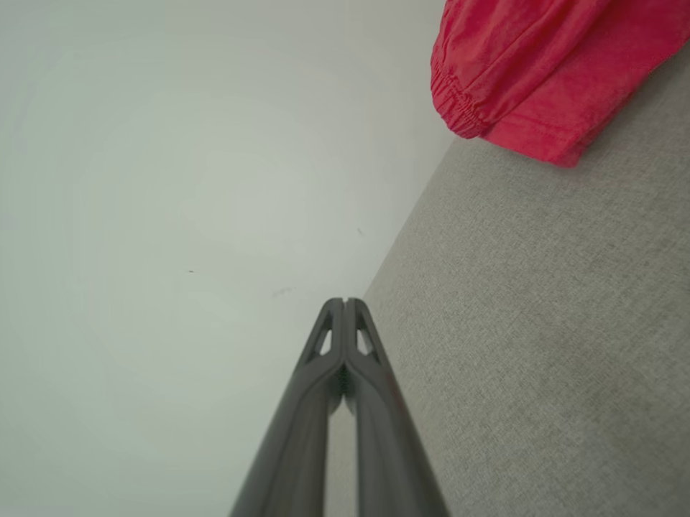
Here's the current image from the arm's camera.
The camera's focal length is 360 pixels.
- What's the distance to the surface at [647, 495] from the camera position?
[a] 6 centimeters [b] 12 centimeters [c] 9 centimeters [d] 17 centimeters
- b
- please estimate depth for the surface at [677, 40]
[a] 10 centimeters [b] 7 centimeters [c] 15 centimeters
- c
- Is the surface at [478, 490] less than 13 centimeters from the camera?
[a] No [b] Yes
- a
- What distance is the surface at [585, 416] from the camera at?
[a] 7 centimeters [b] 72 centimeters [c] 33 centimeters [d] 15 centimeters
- d
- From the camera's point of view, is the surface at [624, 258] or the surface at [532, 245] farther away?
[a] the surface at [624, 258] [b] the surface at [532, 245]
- b
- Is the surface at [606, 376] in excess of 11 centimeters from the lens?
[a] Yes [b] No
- a
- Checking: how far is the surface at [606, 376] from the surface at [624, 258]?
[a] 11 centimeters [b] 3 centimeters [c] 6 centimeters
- c
